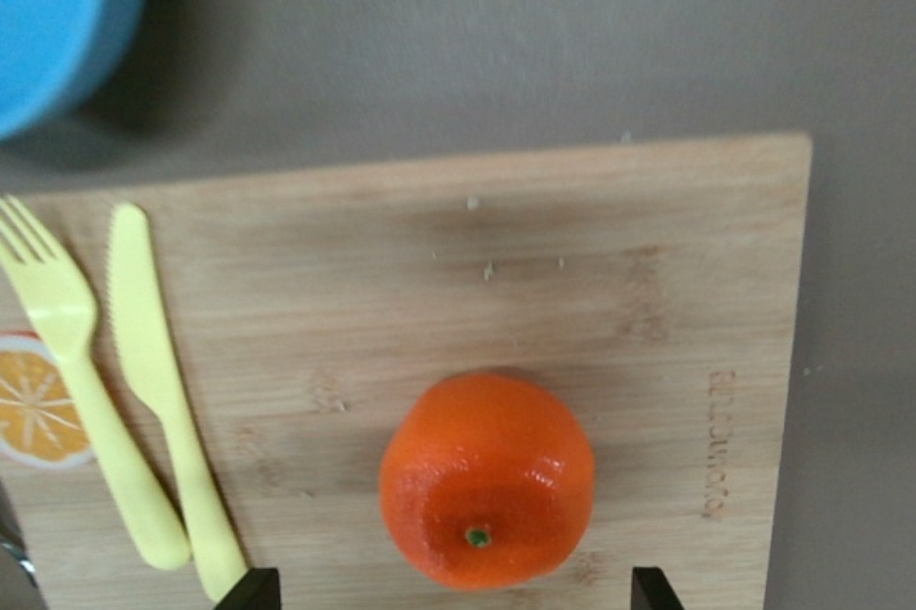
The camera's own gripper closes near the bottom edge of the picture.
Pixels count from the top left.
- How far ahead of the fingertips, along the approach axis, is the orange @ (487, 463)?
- 0.019 m.
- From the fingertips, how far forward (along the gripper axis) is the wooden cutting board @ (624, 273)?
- 0.056 m.
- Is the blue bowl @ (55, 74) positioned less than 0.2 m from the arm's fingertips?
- Yes.
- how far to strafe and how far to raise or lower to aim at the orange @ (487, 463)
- Right by 0.008 m, up by 0.028 m.
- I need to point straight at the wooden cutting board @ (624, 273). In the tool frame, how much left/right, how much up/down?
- Right by 0.056 m, up by 0.087 m.
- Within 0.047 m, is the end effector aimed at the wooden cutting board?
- No.
